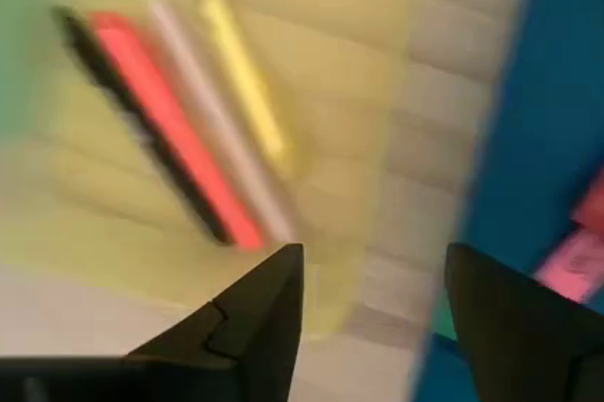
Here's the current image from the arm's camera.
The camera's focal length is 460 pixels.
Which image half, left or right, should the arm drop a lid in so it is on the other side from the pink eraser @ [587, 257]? Left.
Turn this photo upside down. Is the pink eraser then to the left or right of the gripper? Left.
